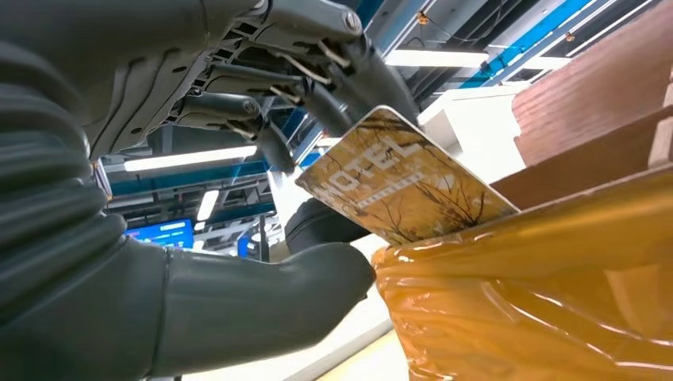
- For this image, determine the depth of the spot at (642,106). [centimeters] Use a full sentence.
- Measured from the camera, the spot at (642,106) is 17.6 centimeters away.
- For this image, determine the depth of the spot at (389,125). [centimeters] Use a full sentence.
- Measured from the camera, the spot at (389,125) is 8.2 centimeters away.
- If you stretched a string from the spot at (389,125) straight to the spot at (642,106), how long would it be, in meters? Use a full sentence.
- In the real scene, the spot at (389,125) and the spot at (642,106) are separated by 0.176 meters, point to point.
